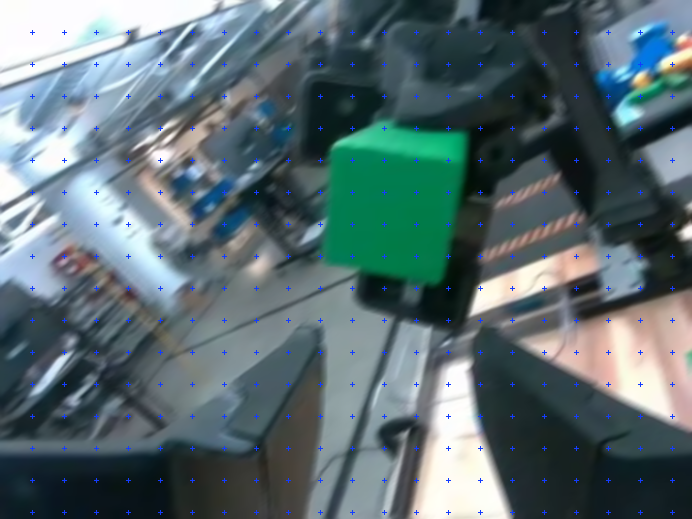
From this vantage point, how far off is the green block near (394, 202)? 0.10 meters
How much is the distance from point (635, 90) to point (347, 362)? 2.16 meters
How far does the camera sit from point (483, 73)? 0.18 meters
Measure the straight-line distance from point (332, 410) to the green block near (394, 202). 2.51 meters
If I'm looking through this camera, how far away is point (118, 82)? 5.16 meters
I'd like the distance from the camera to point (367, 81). 0.24 meters
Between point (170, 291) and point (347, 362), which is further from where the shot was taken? point (170, 291)
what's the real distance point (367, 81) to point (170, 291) 5.65 meters
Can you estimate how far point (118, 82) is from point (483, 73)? 5.90 meters
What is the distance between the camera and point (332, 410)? 2.47 meters
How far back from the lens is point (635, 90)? 0.89 meters
